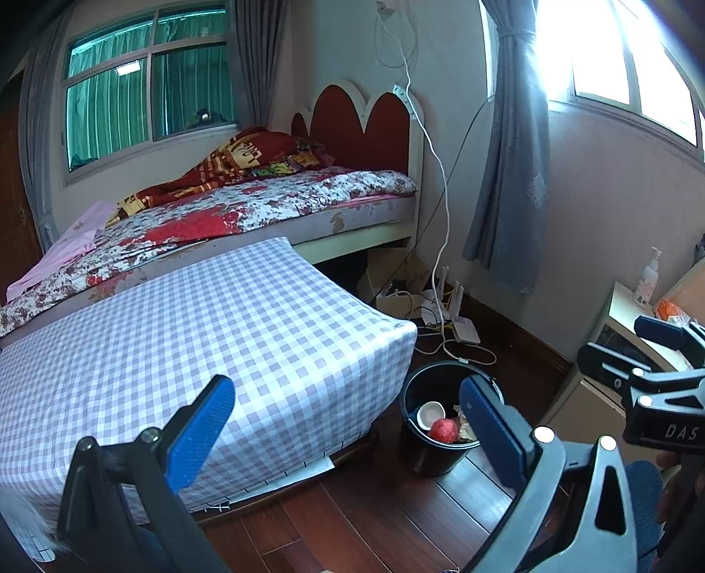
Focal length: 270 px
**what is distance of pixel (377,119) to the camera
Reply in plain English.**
Measured from the camera, pixel (377,119) is 113.0 centimetres away.

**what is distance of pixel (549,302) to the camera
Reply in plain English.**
Measured from the camera, pixel (549,302) is 79.1 centimetres away.

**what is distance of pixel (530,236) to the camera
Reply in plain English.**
Measured from the camera, pixel (530,236) is 64.9 centimetres away.

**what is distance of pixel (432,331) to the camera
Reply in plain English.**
Measured from the camera, pixel (432,331) is 104.5 centimetres away.

